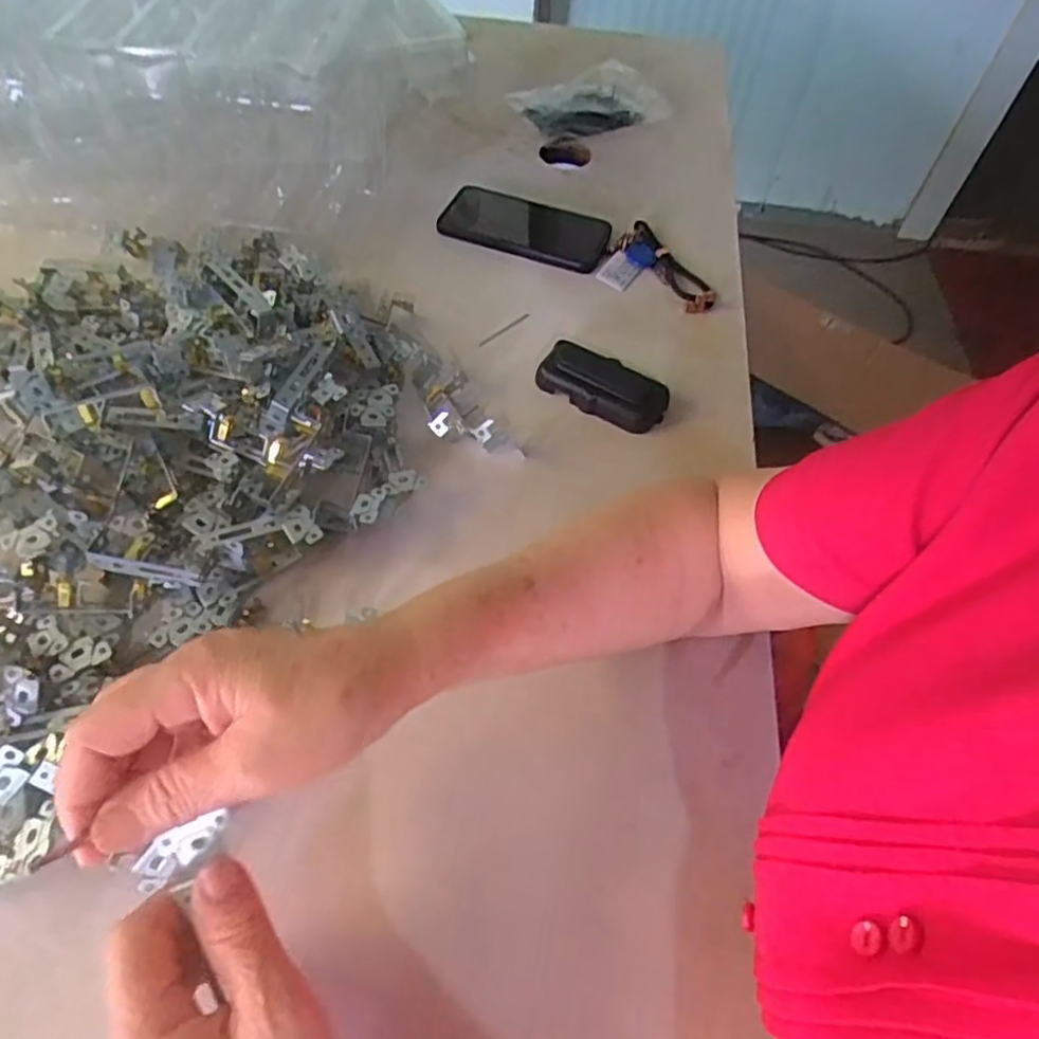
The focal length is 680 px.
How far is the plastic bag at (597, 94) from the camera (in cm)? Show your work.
Opposite edges: (507, 97), (669, 112)
Real size: about 20.0 cm
Size in pixels = sqrt((669 - 507)^2 + (112 - 97)^2) = 163 px
Depth = focal length * real size / size in pixels = 680 * 20.0 / 163 = 83.4 cm
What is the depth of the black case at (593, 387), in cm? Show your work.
Opposite edges: (543, 359), (663, 420)
Real size: about 11.2 cm
Size in pixels = sqrt((663 - 543)^2 + (420 - 359)^2) = 135 px
Depth = focal length * real size / size in pixels = 680 * 11.2 / 135 = 56.4 cm
